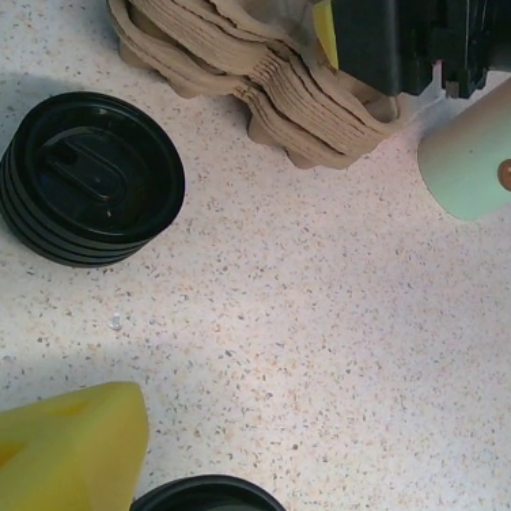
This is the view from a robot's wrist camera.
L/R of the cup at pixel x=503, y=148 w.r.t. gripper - right
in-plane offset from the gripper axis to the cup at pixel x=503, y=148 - 150mm right / 92mm down
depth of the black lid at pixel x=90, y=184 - 287mm
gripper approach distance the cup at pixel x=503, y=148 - 395mm
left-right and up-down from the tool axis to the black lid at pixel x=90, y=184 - 135mm left / 42mm down
